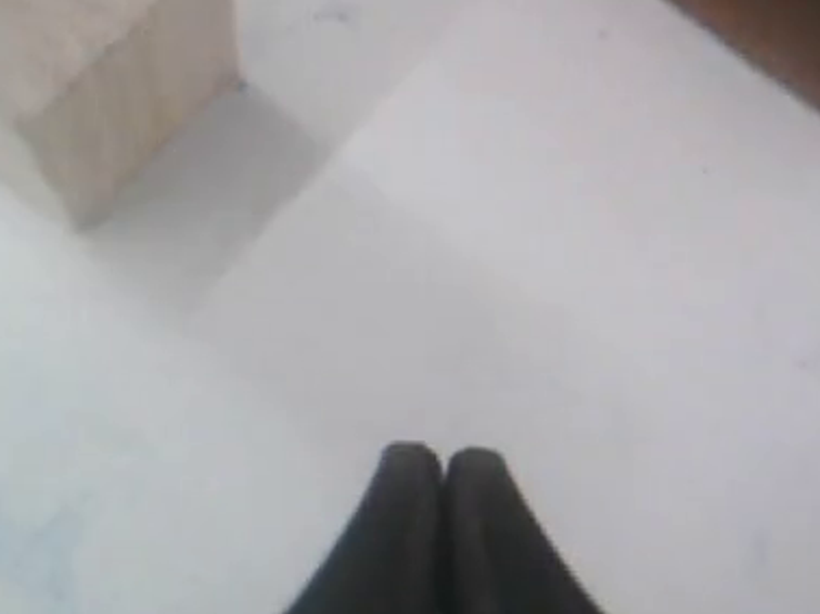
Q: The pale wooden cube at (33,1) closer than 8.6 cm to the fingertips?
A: no
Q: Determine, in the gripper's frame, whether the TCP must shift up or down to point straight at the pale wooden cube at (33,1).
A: up
